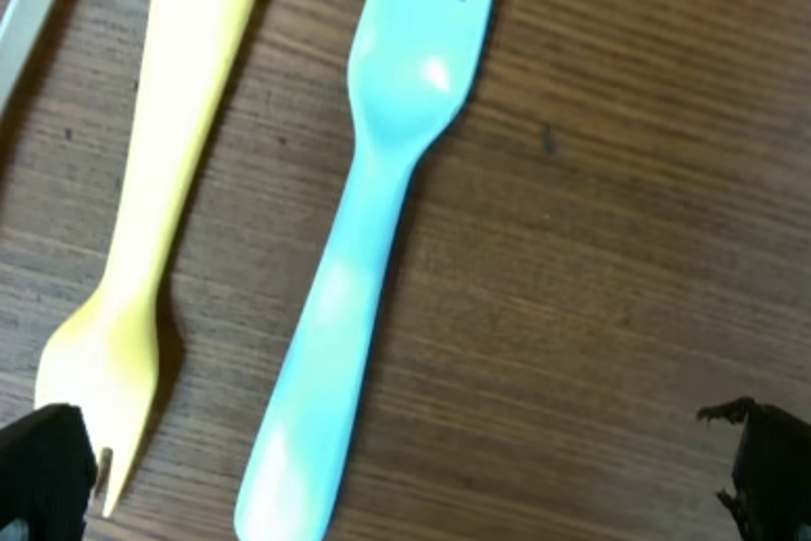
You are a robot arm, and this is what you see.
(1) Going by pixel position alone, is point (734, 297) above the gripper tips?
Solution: yes
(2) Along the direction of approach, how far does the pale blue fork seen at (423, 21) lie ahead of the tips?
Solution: roughly 7 centimeters
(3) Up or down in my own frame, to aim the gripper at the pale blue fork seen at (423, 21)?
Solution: up
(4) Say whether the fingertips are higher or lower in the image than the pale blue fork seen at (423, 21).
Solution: lower
